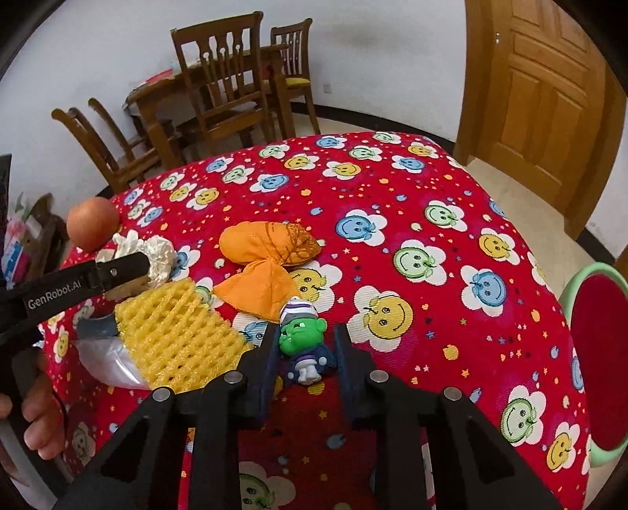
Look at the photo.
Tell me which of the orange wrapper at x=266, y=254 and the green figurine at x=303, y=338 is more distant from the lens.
orange wrapper
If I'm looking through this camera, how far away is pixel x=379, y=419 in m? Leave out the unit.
0.063
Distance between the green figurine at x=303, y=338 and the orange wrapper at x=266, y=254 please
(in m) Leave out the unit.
0.056
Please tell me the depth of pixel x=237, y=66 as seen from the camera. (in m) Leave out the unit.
0.753
